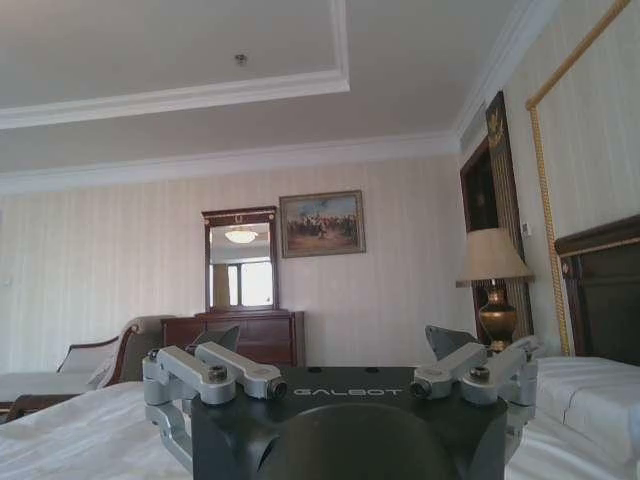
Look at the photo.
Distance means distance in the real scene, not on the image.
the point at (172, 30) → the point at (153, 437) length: 2.17 m
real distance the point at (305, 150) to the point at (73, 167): 2.35 m
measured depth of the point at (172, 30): 2.25 m
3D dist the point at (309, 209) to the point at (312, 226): 0.16 m
